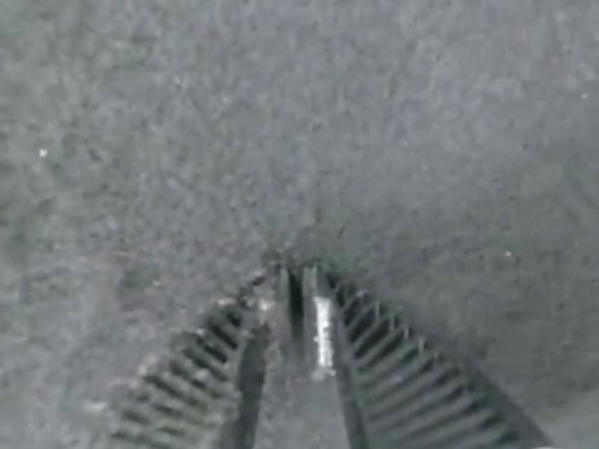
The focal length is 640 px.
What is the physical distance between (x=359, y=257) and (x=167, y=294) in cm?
3.5

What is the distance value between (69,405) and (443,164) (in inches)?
3.22

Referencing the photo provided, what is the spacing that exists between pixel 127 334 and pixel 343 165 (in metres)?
0.050

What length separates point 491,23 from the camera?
10.0 cm

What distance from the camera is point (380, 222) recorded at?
0.370ft

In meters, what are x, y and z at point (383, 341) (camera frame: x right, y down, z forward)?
(0.014, 0.019, 0.105)

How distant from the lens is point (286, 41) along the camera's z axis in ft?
0.333

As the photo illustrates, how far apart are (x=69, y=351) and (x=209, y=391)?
0.038 m

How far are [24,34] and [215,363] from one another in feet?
0.192

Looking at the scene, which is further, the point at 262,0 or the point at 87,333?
the point at 87,333

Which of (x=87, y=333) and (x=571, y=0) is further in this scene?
(x=87, y=333)

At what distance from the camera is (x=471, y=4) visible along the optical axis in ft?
0.326

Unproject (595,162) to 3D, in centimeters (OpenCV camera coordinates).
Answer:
(5.1, -1.1, 10.8)

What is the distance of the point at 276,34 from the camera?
10.1 cm

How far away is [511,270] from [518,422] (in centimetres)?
3.5

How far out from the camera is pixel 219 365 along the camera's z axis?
0.100 metres

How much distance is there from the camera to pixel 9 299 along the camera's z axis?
0.387 ft

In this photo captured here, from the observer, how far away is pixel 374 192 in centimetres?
11.0

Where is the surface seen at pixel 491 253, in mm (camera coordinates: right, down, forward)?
(35, 5, 115)

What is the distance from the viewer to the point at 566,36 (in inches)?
3.97
